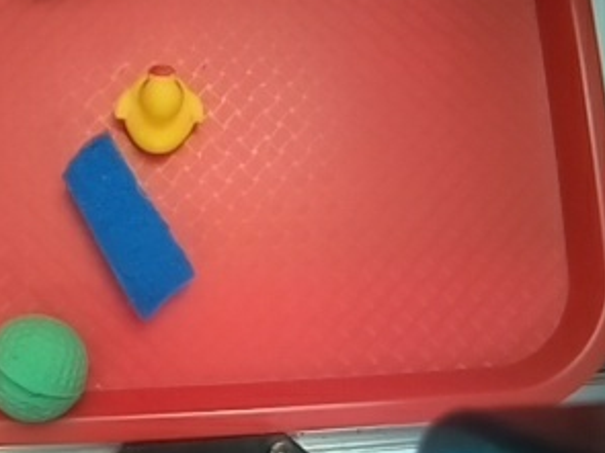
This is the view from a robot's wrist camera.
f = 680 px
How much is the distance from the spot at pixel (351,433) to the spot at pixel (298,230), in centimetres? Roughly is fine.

9

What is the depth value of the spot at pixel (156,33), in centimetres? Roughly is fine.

29

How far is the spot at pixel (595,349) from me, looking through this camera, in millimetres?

305

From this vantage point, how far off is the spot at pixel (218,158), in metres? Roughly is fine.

0.29

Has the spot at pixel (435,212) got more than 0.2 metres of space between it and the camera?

Yep

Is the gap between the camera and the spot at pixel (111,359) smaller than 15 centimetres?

Nope

